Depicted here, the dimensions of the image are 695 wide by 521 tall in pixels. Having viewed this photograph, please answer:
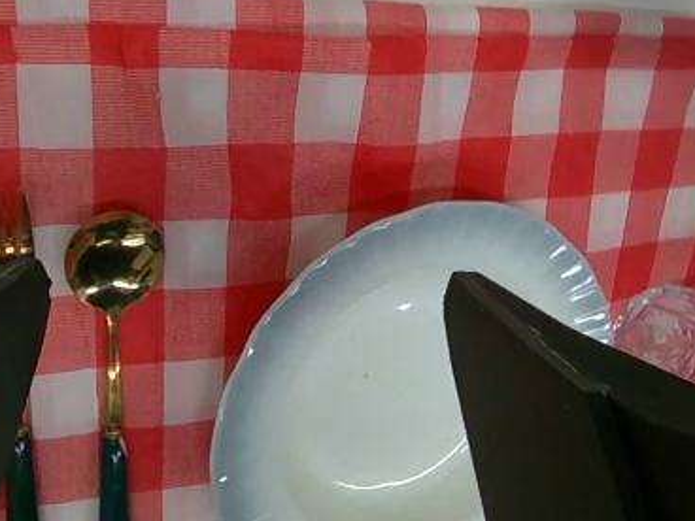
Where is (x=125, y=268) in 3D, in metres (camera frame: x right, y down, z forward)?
(-0.086, 0.003, 0.282)

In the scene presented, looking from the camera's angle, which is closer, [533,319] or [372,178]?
[533,319]

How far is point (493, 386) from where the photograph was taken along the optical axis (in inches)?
4.96

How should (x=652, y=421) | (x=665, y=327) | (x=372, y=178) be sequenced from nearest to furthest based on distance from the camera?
(x=652, y=421), (x=372, y=178), (x=665, y=327)

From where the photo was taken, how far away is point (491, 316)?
128mm

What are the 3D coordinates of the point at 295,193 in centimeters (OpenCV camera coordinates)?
(-2.3, -2.9, 31.7)

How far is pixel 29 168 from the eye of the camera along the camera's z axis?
264 millimetres

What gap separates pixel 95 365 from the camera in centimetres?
30.7

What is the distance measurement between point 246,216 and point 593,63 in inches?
7.42

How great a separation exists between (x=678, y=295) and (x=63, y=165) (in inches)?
13.42

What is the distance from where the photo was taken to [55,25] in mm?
254

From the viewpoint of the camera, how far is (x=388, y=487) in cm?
38.7

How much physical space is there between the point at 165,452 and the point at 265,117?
156mm

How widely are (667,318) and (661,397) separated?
1.207 ft

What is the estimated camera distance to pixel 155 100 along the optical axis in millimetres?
278

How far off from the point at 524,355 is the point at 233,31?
21.0 centimetres

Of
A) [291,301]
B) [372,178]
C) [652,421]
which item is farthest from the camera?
[372,178]

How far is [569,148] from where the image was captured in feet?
1.236

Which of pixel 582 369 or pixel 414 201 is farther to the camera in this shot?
pixel 414 201

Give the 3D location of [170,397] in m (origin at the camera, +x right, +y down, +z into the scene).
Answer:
(-0.078, 0.060, 0.326)

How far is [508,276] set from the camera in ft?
1.174

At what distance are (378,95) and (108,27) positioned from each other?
0.372ft

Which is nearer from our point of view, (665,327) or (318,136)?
(318,136)
